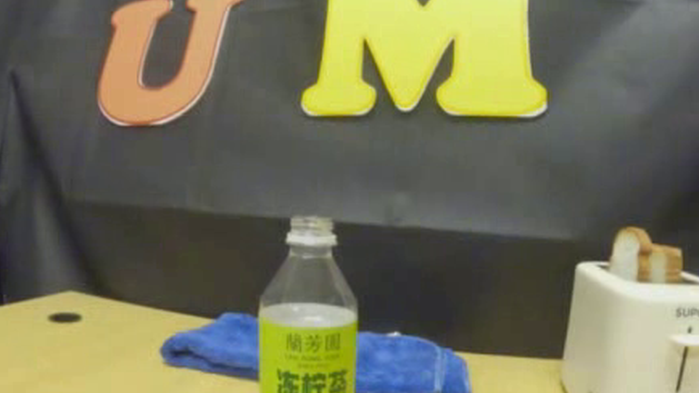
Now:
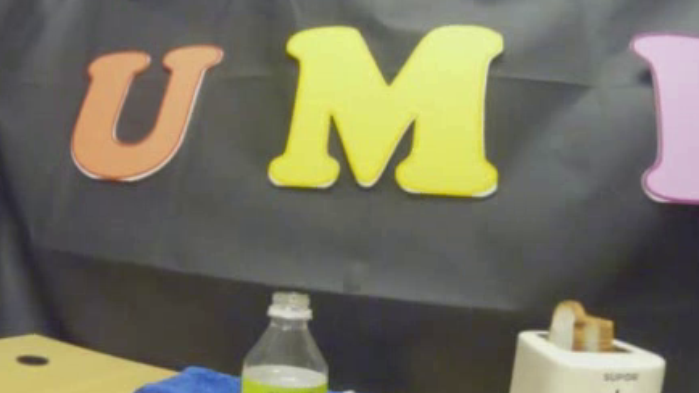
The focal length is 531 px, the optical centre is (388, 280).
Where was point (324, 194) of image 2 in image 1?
[361, 122]
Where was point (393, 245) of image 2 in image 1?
[437, 172]
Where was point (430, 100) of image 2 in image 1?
[469, 19]
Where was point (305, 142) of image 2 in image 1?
[338, 69]
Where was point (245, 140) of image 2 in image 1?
[275, 74]
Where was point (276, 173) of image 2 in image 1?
[309, 103]
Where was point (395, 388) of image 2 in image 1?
[445, 327]
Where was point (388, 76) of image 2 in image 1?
out of view
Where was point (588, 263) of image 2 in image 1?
[651, 186]
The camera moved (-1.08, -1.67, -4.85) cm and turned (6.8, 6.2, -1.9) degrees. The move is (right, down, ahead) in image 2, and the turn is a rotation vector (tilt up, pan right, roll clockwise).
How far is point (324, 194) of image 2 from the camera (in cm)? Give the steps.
In image 1: (361, 122)
Lens distortion: too large to triangulate
Depth ≈ 75.6 cm
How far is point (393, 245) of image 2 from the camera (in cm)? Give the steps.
In image 1: (437, 172)
Lens distortion: too large to triangulate
Depth ≈ 73.6 cm
